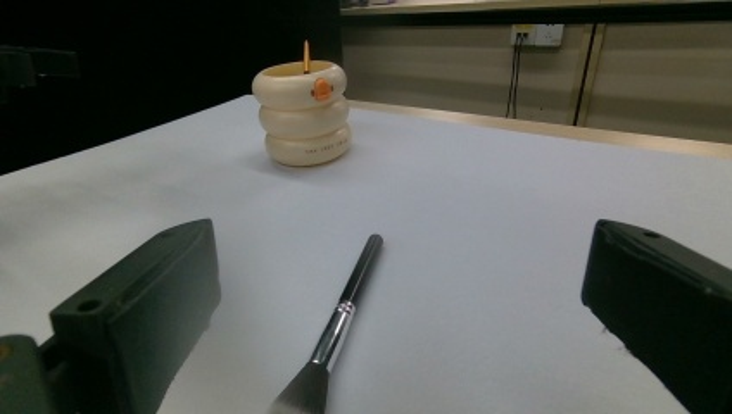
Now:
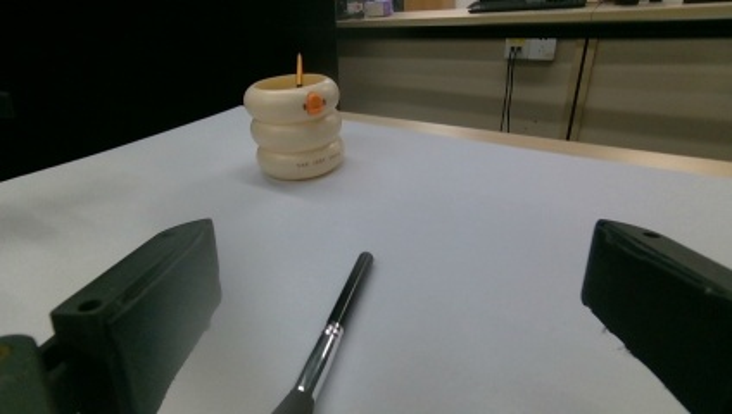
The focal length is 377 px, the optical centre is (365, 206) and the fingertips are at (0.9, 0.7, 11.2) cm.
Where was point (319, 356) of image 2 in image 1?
[332, 331]
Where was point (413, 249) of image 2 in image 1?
[421, 232]
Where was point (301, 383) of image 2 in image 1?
[315, 357]
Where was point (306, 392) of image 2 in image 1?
[321, 364]
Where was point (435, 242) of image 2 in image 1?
[443, 225]
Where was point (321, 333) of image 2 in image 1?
[334, 311]
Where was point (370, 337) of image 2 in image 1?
[380, 317]
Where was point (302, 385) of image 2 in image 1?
[317, 359]
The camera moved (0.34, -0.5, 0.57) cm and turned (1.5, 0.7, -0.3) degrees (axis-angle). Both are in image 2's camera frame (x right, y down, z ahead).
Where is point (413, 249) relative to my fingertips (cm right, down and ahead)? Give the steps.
Match in image 1: (421, 232)
Lens distortion: small
Without the rotation = (421, 232) rotated by (-1.5, -0.7, 0.3) degrees = (416, 242)
Shift in y = 242 - 249 = -7 px, too small to triangulate
Estimated depth ~ 29.1 cm
Right of the camera = (x - centre x) * depth / focal length = (413 - 365) * 29.1 / 377 = 3.7 cm
Down from the camera = (y - centre y) * depth / focal length = (249 - 206) * 29.1 / 377 = 3.3 cm
Offset = (right, down, depth) - fingertips = (3.7, 3.3, 29.1) - (0.9, 0.7, 11.2) = (2.8, 2.6, 17.9) cm
Would closing now pinch that exact spot? no
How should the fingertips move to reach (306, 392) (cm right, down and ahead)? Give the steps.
Match in image 1: (321, 364)
Lens distortion: small
Without the rotation = (321, 364) rotated by (-1.5, -0.7, 0.3) degrees = (315, 376)
Shift in y = 376 - 392 = -16 px
Pixels from centre = 376 - 206 = 170 px
Depth = (focal length * move down - pixels from centre * move ahead) / shift = (377 * (-0.5) - 170 * 0.57) / (-16) = (-188.5 - 96.9) / (-16) = -285.4 / (-16) = 17.8 cm
Right of the camera = (x - centre x) * depth / focal length = (306 - 365) * 17.8 / 377 = -2.8 cm
Down from the camera = (y - centre y) * depth / focal length = (392 - 206) * 17.8 / 377 = 8.8 cm
Offset = (right, down, depth) - fingertips = (-2.8, 8.8, 17.8) - (0.9, 0.7, 11.2) = (-3.7, 8.1, 6.6) cm
Would closing now pinch that exact spot? no
